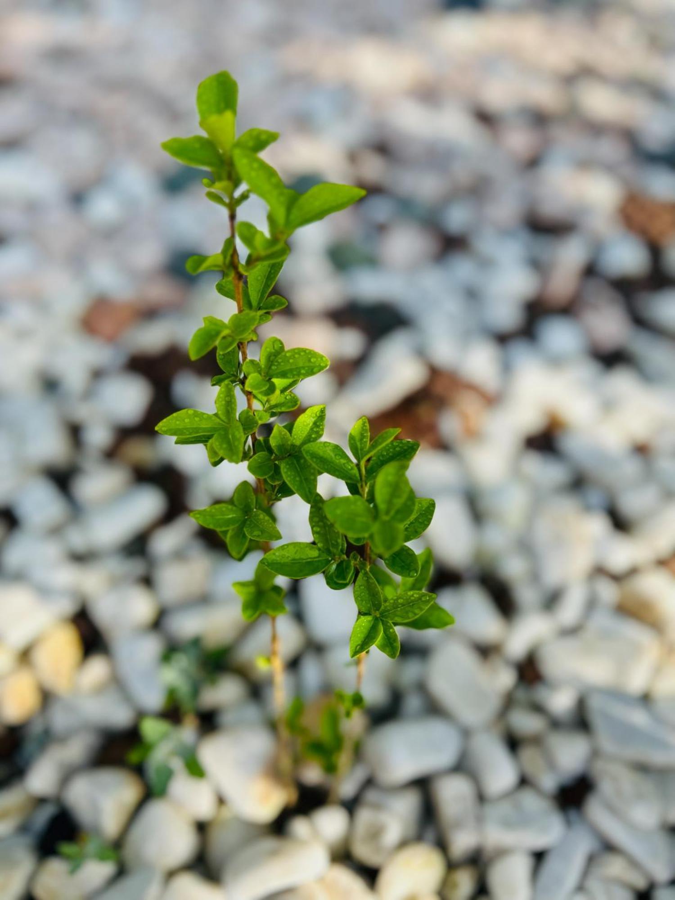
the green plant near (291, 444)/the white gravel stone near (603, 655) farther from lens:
white gravel stone
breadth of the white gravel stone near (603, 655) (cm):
3.6
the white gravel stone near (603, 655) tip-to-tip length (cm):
5.7
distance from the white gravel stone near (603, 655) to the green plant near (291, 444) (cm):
23.9
